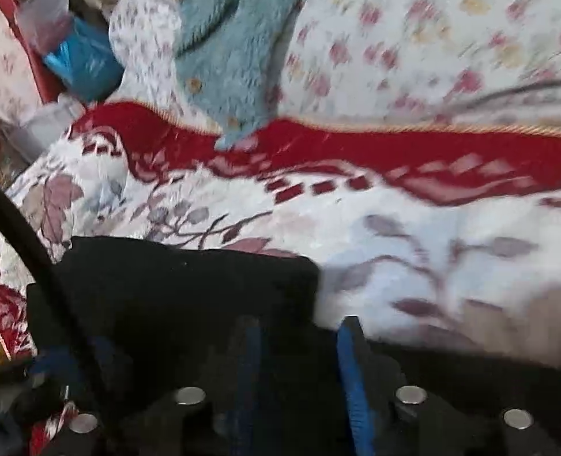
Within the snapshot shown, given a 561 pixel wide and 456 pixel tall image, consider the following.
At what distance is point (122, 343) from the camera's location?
0.215 meters

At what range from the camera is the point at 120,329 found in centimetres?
22.4

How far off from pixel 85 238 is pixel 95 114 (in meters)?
0.487

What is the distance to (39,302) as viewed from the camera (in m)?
0.275

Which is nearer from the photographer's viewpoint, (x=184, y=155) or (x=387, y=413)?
(x=387, y=413)

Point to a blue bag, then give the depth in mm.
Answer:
[83,60], 886 mm

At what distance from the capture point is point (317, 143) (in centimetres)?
40.7

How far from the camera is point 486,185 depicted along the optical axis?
0.741ft

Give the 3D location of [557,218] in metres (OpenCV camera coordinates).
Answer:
(0.172, -0.007, 0.173)

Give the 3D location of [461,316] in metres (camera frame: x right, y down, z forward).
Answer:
(0.089, 0.043, 0.156)

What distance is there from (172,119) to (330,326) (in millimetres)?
576

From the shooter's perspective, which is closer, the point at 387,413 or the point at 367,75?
the point at 387,413

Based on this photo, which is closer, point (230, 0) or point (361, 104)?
point (361, 104)

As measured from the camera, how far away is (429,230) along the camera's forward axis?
0.712 ft

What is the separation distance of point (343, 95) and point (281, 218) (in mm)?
195

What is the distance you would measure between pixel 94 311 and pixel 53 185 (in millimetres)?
425

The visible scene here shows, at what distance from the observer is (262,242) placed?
274 millimetres

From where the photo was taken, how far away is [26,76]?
3.751ft

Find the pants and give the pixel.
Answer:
(175, 279)
